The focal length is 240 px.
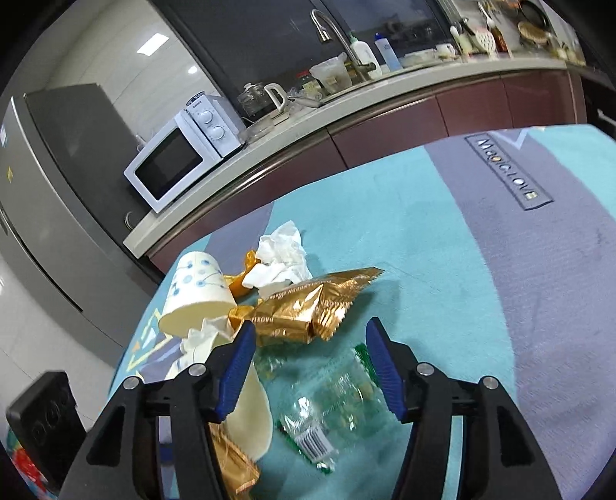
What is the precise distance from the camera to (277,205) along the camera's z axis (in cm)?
37.9

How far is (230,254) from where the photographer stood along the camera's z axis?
35.9cm

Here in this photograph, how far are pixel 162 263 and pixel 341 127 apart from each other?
2.391 feet

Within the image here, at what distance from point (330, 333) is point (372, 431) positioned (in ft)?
0.219

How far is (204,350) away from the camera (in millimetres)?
149

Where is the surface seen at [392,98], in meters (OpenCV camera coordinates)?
(0.221, -0.447, 0.480)

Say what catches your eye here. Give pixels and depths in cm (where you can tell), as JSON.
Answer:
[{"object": "kitchen counter", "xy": [308, 115], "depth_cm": 53.1}, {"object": "grey fridge", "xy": [46, 185]}, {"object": "clear plastic wrapper", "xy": [327, 408]}, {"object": "cloth-covered table", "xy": [501, 269], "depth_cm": 12.9}, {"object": "white microwave", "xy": [173, 162], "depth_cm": 70.2}, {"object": "cup", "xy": [196, 292], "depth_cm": 19.9}]

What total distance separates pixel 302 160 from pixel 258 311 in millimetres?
513

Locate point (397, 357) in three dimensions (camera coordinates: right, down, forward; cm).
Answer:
(3.5, 3.6, 8.5)

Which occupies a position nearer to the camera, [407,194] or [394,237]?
[394,237]

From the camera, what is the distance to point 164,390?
6.7 centimetres

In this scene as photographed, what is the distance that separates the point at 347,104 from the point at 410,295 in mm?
538

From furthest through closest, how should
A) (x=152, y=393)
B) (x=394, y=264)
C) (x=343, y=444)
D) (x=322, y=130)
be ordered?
(x=322, y=130)
(x=394, y=264)
(x=343, y=444)
(x=152, y=393)

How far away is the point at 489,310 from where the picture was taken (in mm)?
118

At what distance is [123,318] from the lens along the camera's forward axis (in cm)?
75.9

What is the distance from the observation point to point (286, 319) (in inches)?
5.81

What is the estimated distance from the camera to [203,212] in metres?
0.634

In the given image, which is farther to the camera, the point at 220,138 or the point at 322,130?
the point at 220,138
